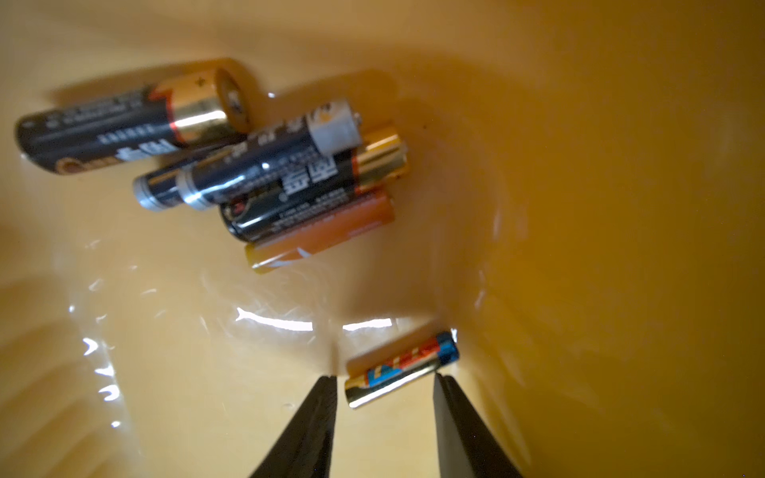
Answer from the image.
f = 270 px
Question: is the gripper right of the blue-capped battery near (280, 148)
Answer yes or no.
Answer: yes

